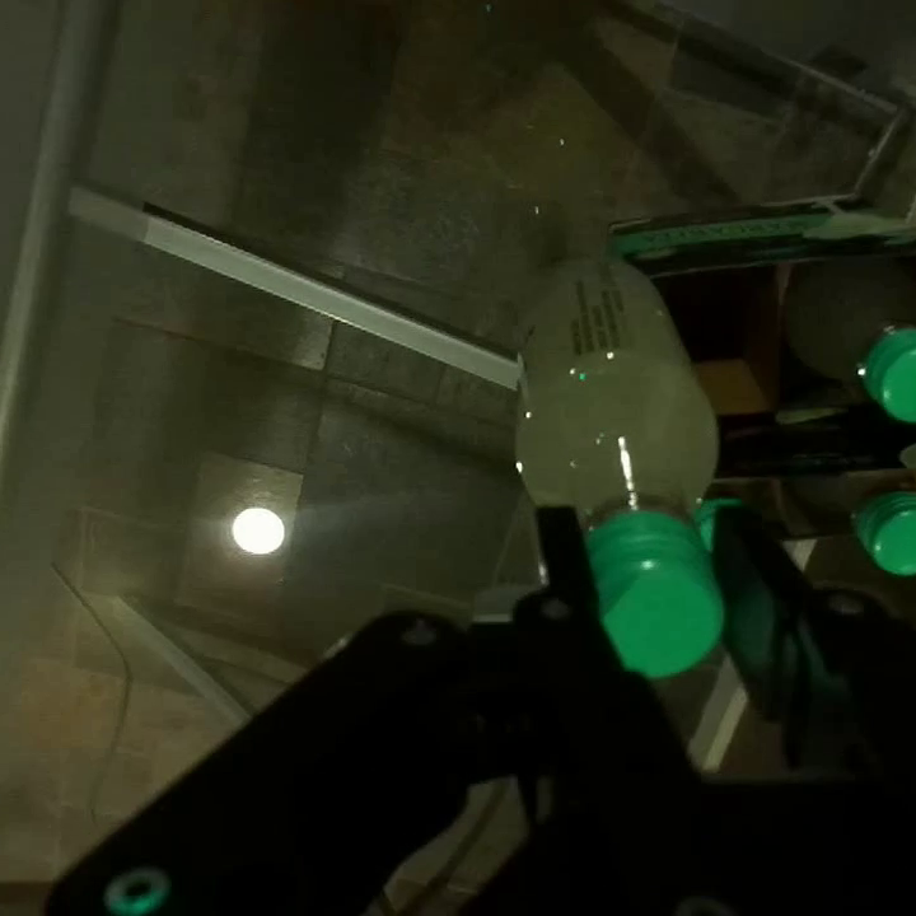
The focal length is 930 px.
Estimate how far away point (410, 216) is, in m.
0.467
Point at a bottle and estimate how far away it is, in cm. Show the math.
Pixel: (615, 417)
Edge pixels: (520, 470), (714, 464)
Span in the image = √((714 − 520)² + (470 − 464)²) = 194 px
Actual span ≈ 4.6 cm
Depth = focal length × actual span / span in the image = 930 × 4.6 / 194 = 22.1 cm
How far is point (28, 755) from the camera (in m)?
0.632
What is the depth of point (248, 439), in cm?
51.6
